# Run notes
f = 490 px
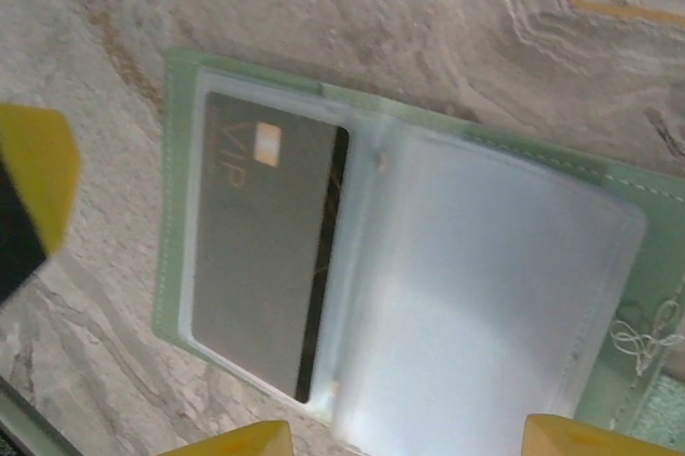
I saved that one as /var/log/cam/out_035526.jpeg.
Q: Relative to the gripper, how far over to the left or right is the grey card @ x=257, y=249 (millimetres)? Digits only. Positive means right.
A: -49
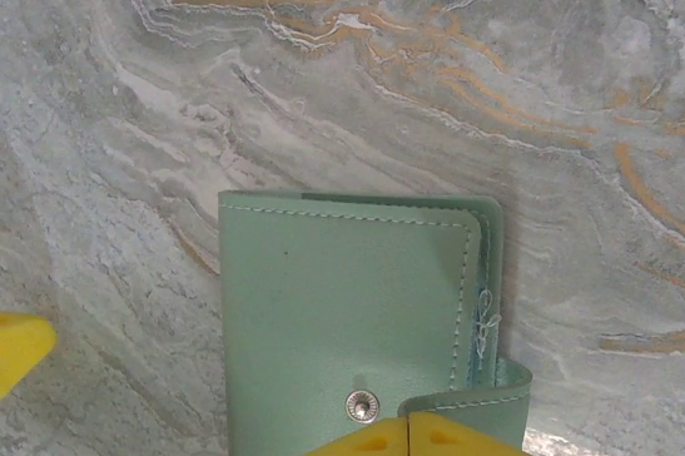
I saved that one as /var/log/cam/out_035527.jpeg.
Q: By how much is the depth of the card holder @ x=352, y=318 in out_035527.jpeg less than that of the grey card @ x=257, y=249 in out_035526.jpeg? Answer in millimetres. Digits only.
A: 39
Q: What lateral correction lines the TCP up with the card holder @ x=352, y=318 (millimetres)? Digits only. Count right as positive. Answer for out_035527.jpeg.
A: -13
